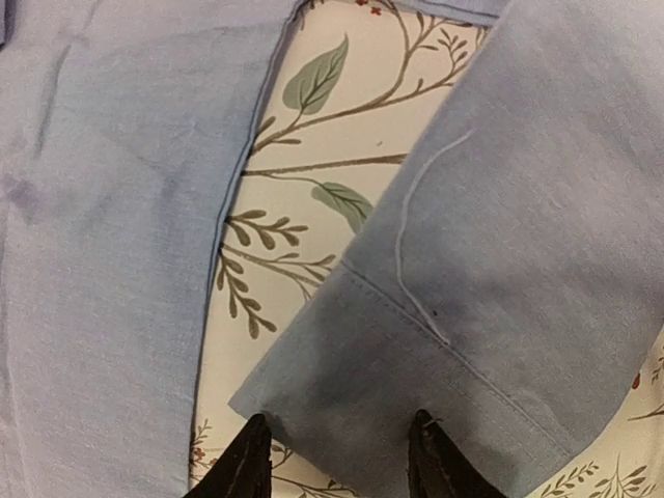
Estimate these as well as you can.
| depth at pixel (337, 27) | 105 millimeters |
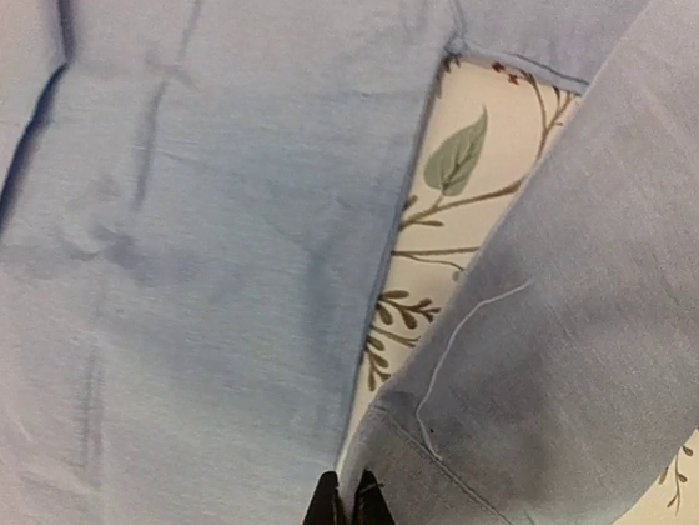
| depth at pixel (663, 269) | 118 millimeters |
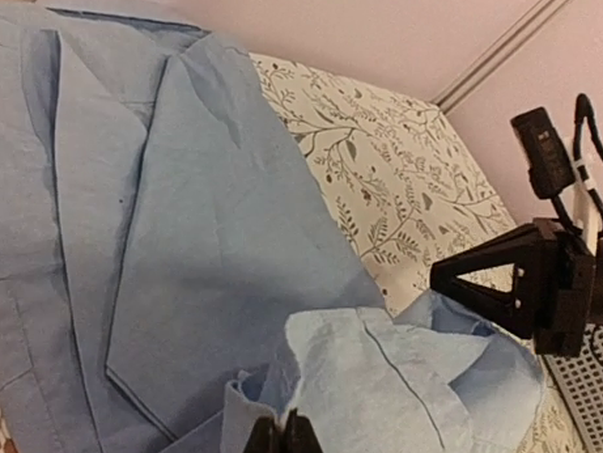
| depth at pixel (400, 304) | 365 millimeters |
